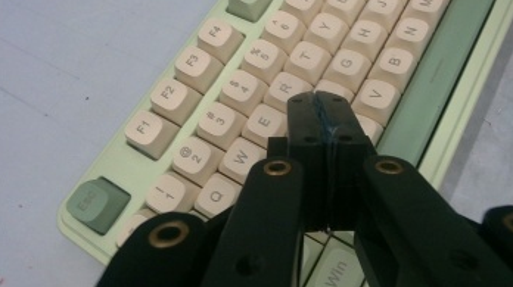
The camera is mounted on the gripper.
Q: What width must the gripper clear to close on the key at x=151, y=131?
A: 0.7 inches
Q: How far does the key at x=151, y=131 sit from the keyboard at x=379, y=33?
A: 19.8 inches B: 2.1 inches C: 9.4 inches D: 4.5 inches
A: D
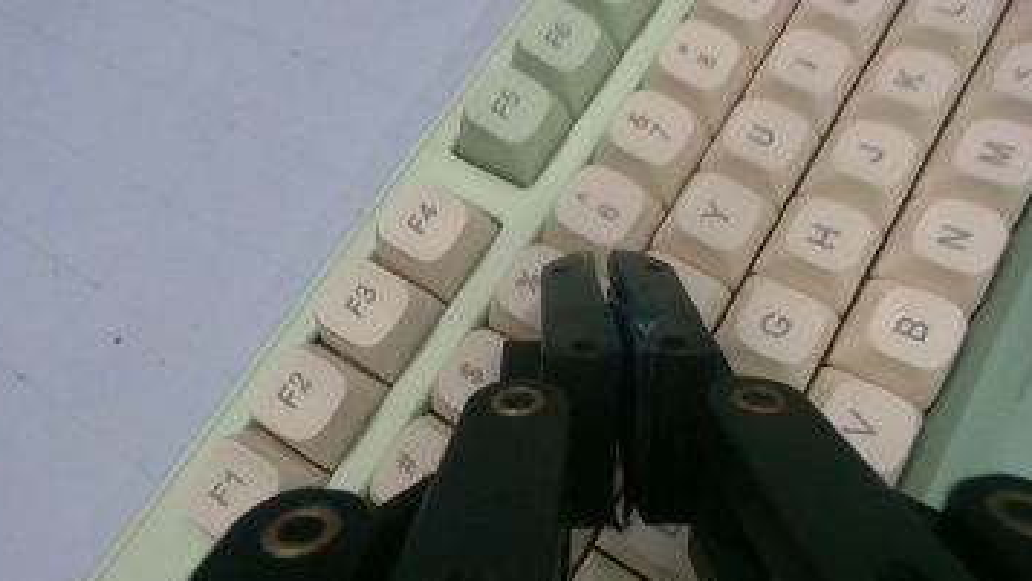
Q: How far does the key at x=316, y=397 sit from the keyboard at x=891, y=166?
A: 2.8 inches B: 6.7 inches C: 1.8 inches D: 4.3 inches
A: D
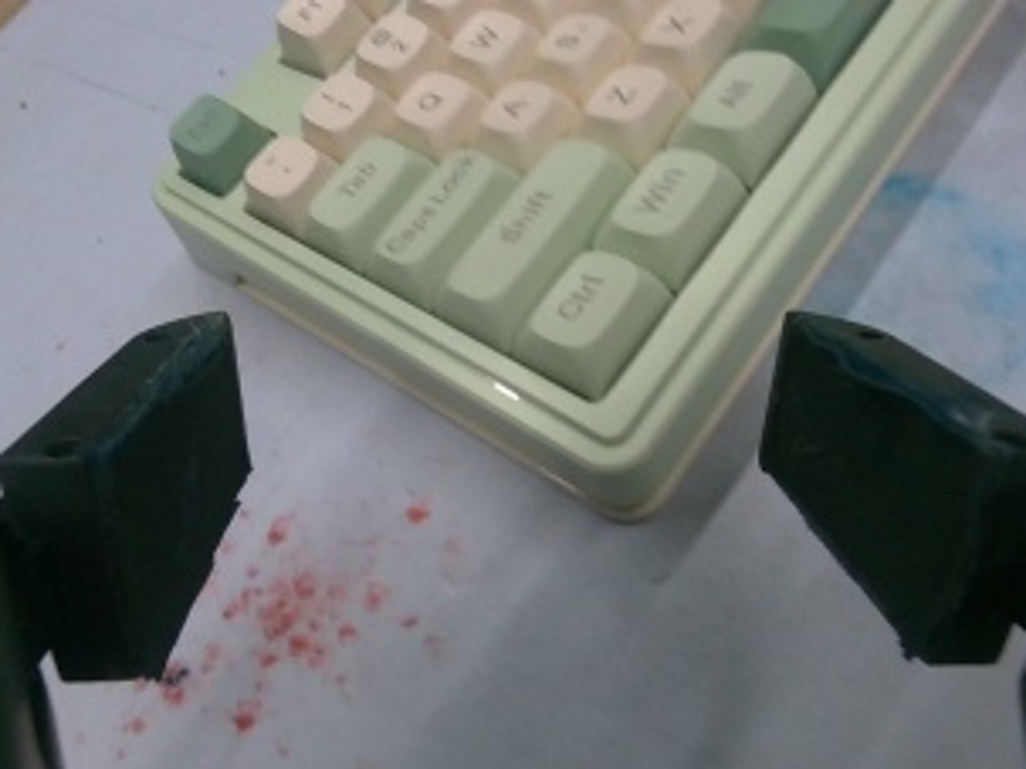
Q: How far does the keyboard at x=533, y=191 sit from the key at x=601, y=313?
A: 1.2 inches
